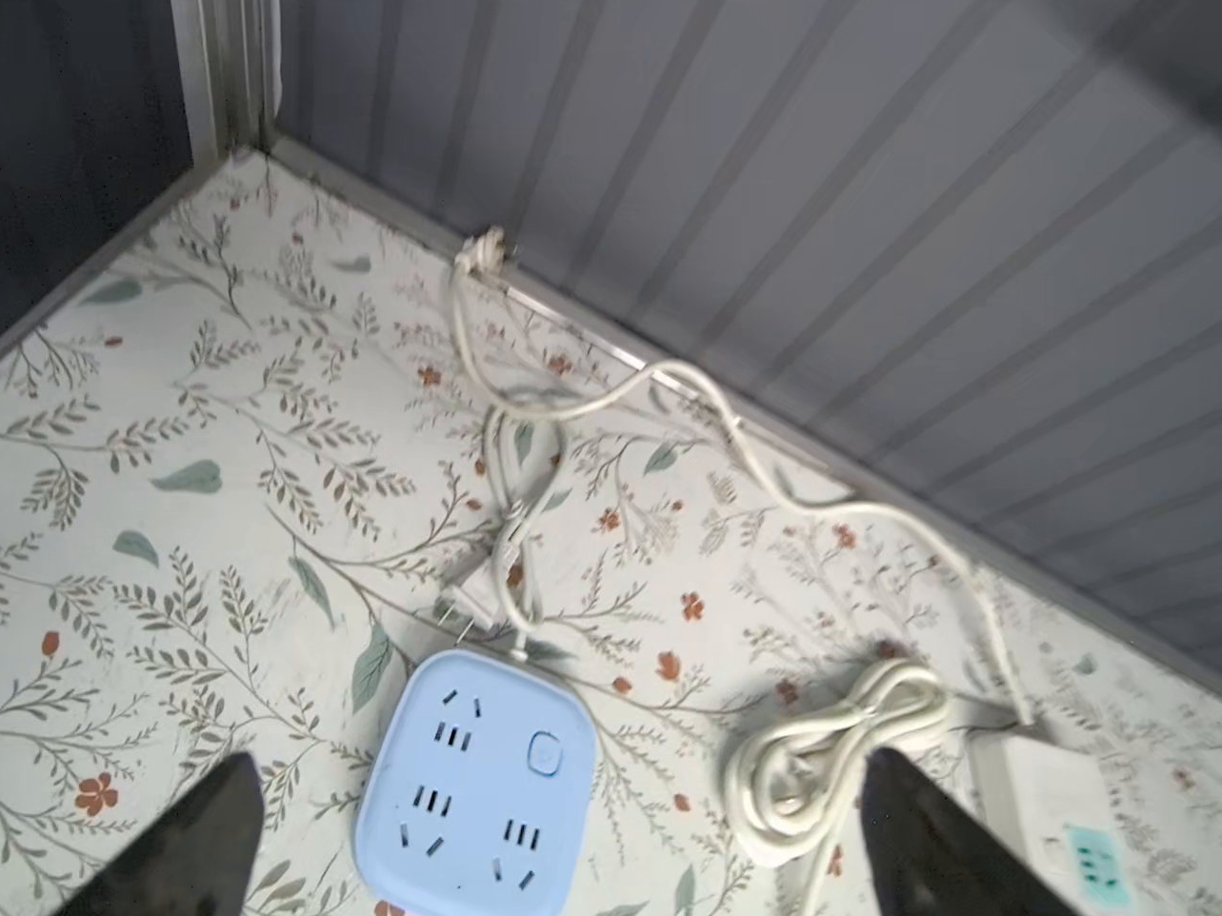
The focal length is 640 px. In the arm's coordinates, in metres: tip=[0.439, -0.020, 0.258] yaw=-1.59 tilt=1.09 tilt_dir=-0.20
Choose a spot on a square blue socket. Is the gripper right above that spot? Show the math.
Square blue socket: pixel (481, 795)
Where the gripper would land: (378, 852)
Offset right in the image ≈ 0.042 m
Offset up in the image ≈ 0.021 m
Image right, in the arm's axes = (cos(yaw), sin(yaw)) = (cos(-1.59), sin(-1.59)) = (-0.019, -1.000)
Image up, in the arm's axes = (-sin(yaw), cos(yaw)) = (1.000, -0.019)
Move = offset right × image right + offset up × image up = 0.042 × (-0.019, -1.000) + 0.021 × (1.000, -0.019) = (0.020, -0.042) m
New position = tip + move = (0.439, -0.020) + (0.020, -0.042) = (0.459, -0.062) m
Distance to move = √(0.020² + (-0.042)²) = 0.047 m
Lined up (within 0.02 m)? 0.047 ≥ 0.02, so no
